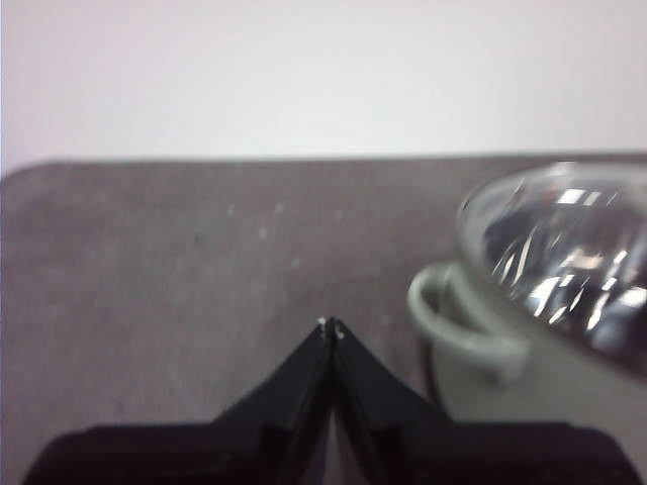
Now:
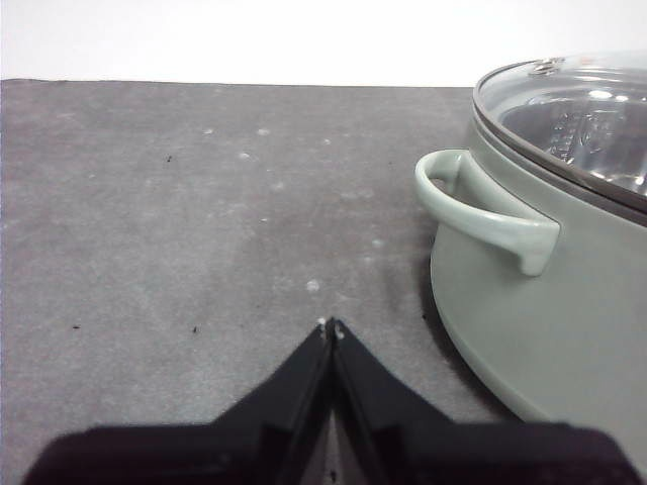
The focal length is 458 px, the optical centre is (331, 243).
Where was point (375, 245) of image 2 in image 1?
[384, 322]
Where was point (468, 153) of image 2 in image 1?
[457, 265]
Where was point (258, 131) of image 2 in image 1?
[275, 209]
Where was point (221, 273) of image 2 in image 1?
[246, 353]
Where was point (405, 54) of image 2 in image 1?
[409, 128]
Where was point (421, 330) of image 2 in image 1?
hidden
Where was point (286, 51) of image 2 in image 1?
[300, 129]
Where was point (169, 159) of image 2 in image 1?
[196, 239]
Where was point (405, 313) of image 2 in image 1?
hidden
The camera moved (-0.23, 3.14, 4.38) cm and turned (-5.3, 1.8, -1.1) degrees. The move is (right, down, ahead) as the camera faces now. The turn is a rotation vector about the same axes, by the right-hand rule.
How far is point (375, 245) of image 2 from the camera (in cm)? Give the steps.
In image 1: (384, 322)
Lens distortion: small
With the camera's turn undone = (384, 322) rotated by (5.3, -1.8, 1.1) degrees = (368, 280)
Parallax in y = 280 - 245 = 35 px
Pixels from centre = 280 - 243 = 37 px
Depth = (focal length * move down - pixels from centre * move ahead) / parallax = (458 * 3.14 - 37 * 4.38) / 35 = (1438.12 - 162.06) / 35 = 1276.06 / 35 = 36.5 cm
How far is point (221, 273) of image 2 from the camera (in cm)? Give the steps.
In image 1: (246, 353)
Lens distortion: small
With the camera's turn undone = (246, 353) rotated by (5.3, -1.8, 1.1) degrees = (231, 308)
Parallax in y = 308 - 273 = 35 px
Pixels from centre = 308 - 243 = 65 px
Depth = (focal length * move down - pixels from centre * move ahead) / parallax = (458 * 3.14 - 65 * 4.38) / 35 = (1438.12 - 284.7) / 35 = 1153.42 / 35 = 33.0 cm
